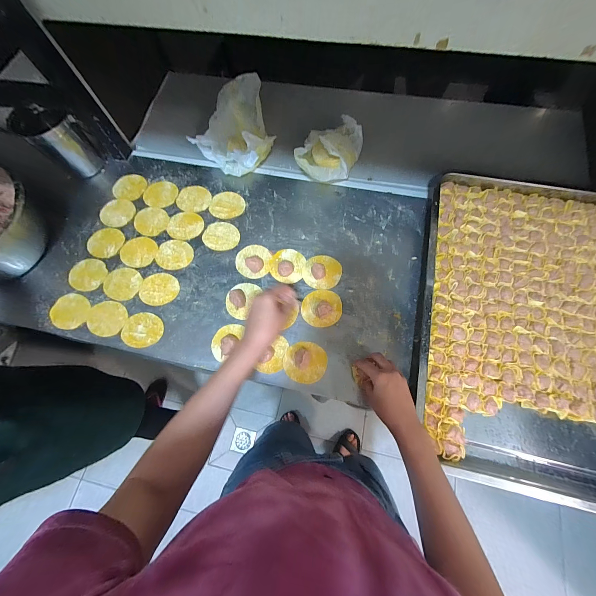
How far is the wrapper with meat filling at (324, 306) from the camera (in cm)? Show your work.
Edge pixels: (300, 310), (342, 310)
Physical size: about 8.5 cm
Size in pixels = 342 - 300 = 42 px
Focal length: about 270 px
Depth = focal length * physical size / size in pixels = 270 * 8.5 / 42 = 54.6 cm
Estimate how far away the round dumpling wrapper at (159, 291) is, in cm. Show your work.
Edge pixels: (139, 290), (180, 290)
Physical size: about 8.9 cm
Size in pixels = 180 - 139 = 41 px
Depth = focal length * physical size / size in pixels = 270 * 8.9 / 41 = 58.6 cm
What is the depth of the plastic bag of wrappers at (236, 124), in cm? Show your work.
Edge pixels: (259, 77), (204, 156)
Physical size: about 23.6 cm
Size in pixels = sqrt((259 - 204)^2 + (156 - 77)^2) = 96 px
Depth = focal length * physical size / size in pixels = 270 * 23.6 / 96 = 66.4 cm
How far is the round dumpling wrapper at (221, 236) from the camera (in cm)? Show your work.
Edge pixels: (201, 236), (240, 236)
Physical size: about 9.0 cm
Size in pixels = 240 - 201 = 39 px
Depth = focal length * physical size / size in pixels = 270 * 9.0 / 39 = 62.3 cm
